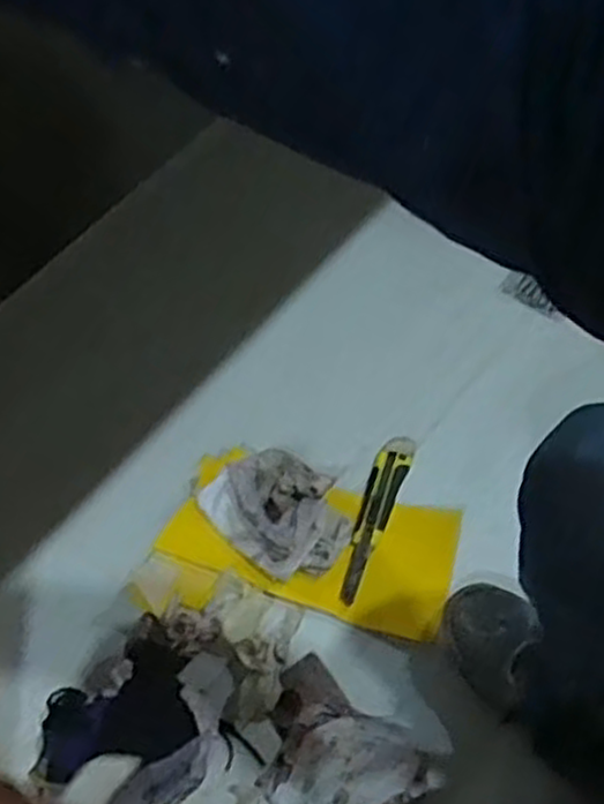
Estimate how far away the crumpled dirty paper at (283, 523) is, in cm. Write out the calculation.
Opposite edges: (227, 461), (332, 565)
True size ≈ 17.0 cm
Size in the image = sqrt((332 - 227)^2 + (565 - 461)^2) = 148 px
Focal length ≈ 870 px
Depth = focal length * true size / size in the image = 870 * 17.0 / 148 = 99.9 cm
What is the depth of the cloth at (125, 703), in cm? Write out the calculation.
Opposite edges: (41, 782), (187, 658)
True size ≈ 19.6 cm
Size in the image = sqrt((187 - 41)^2 + (782 - 658)^2) = 192 px
Depth = focal length * true size / size in the image = 870 * 19.6 / 192 = 88.8 cm
